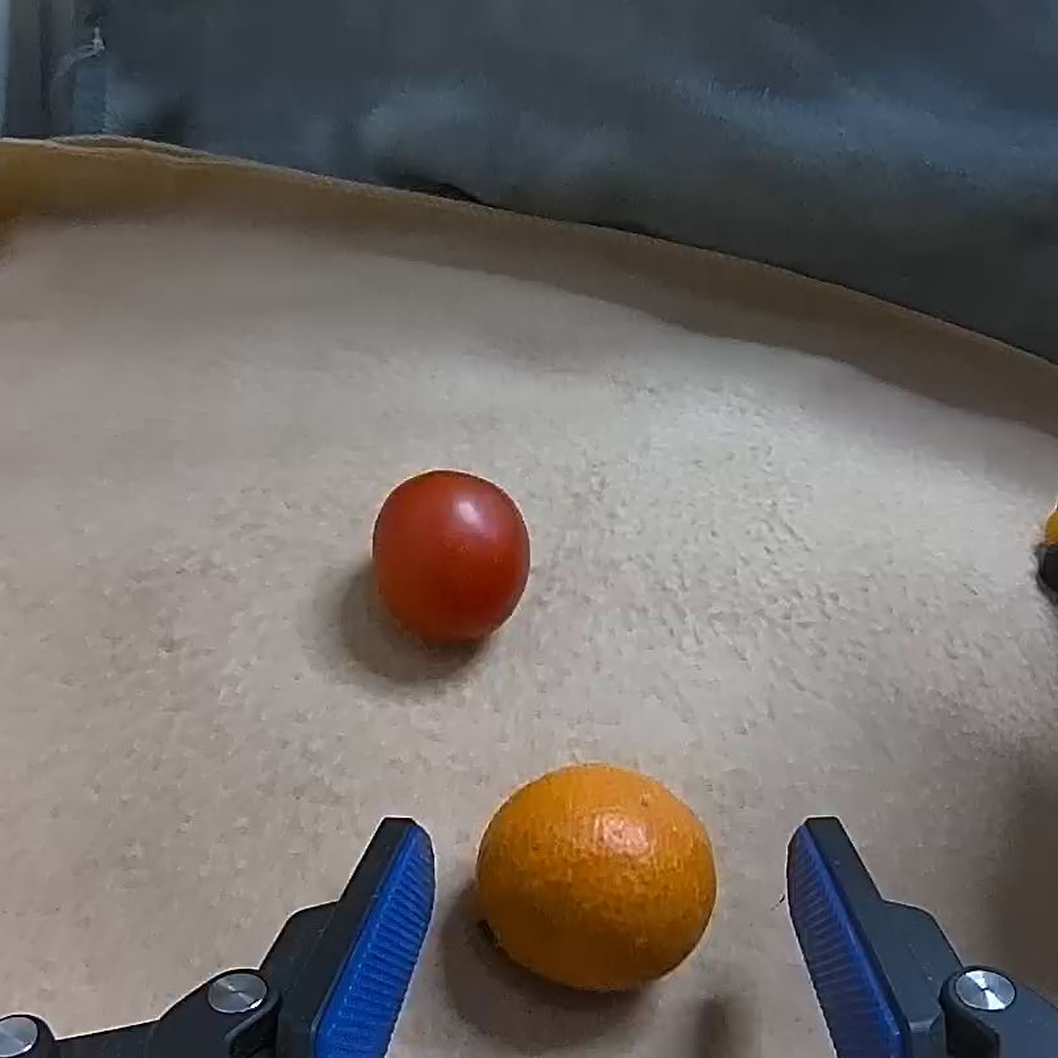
Query: is a 2 centimeters opening between the fingers wide enough for the orange at pixel [596, 878]? Reply YES or NO.
Result: NO
Query: To get the red tomato at pixel [452, 553] to the orange at pixel [596, 878], which way does it have to go in the frame: down or up?
Result: down
Query: Assess: is the red tomato at pixel [452, 553] narrow enough for a finger spread of 4.1 centimeters? Reply YES or NO.
Result: YES
